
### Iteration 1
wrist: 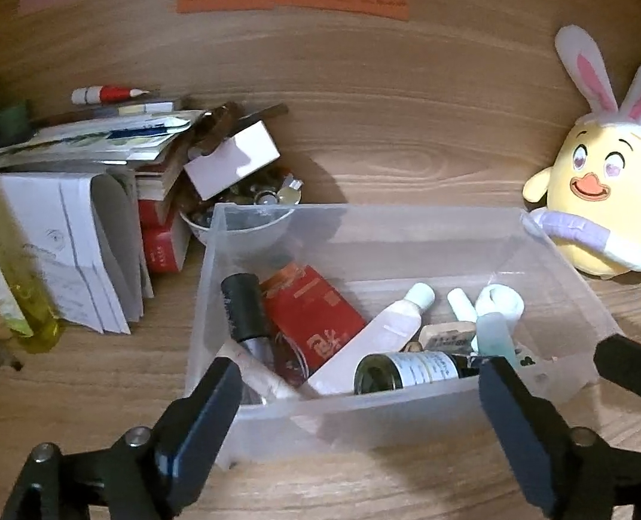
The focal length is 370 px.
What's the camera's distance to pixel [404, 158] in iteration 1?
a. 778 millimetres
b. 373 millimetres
b
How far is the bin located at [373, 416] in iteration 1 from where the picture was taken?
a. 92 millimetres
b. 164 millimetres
b

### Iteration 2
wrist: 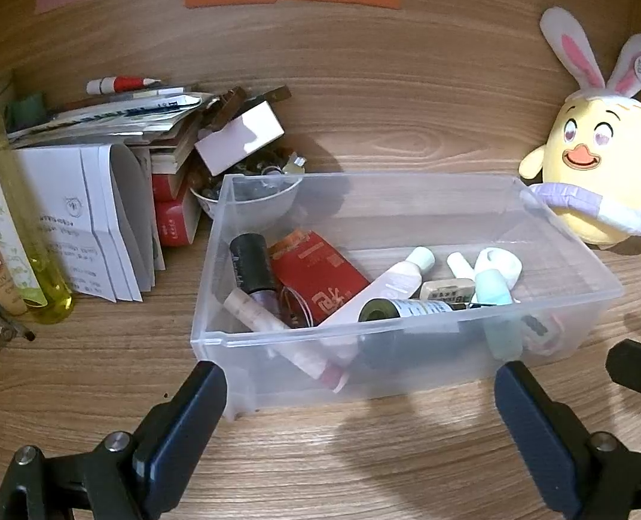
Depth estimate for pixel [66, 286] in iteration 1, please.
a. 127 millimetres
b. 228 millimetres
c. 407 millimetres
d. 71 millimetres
b
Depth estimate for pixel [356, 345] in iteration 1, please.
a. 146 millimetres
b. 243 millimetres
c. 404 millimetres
b
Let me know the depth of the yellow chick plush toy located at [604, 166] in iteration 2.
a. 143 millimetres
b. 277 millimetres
b
